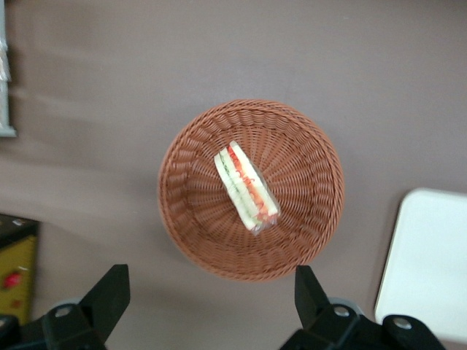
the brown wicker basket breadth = 290 mm
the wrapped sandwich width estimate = 52 mm
